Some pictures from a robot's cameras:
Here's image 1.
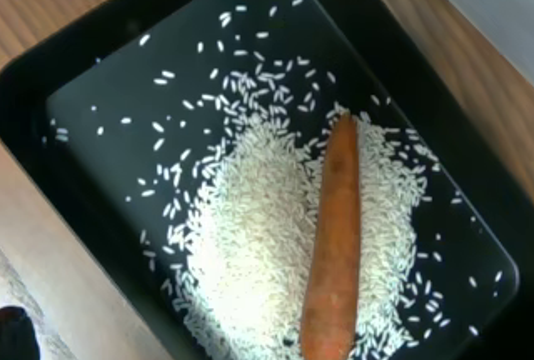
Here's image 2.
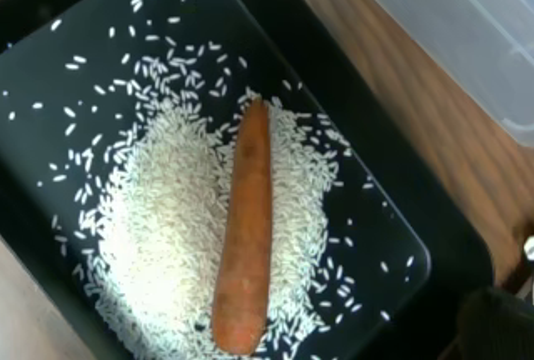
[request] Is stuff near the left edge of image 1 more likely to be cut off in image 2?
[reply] Yes.
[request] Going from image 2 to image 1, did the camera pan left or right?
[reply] Left.
